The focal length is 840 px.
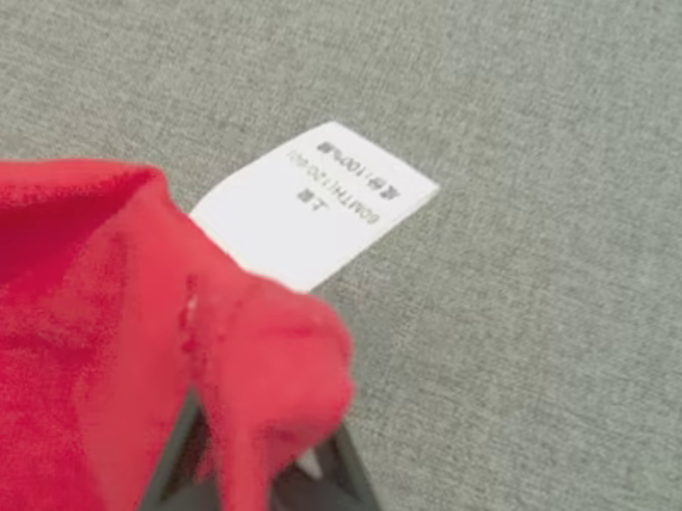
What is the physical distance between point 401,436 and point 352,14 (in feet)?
0.390

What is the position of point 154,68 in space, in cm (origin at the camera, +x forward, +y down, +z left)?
(21.5, -4.8, 4.8)

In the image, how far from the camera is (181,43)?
0.726 ft

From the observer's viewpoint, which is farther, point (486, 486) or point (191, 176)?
point (191, 176)

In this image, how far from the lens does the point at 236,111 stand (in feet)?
0.694

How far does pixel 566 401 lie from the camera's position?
186 millimetres

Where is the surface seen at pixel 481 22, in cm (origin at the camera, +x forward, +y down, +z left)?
(24.0, -6.3, -3.7)

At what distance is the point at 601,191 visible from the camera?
0.215 metres

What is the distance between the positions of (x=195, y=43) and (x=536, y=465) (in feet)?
0.439

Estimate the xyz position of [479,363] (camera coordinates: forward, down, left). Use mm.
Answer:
(187, 24, -30)

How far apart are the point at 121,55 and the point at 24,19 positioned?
0.095 ft

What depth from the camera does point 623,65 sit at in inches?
9.41

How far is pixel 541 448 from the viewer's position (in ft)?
0.589

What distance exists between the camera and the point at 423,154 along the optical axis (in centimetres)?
21.3

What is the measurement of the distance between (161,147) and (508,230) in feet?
0.279

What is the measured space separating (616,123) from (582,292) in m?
0.052

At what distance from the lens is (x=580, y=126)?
0.738 feet

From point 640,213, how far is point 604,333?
35 mm

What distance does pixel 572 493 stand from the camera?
0.176 meters
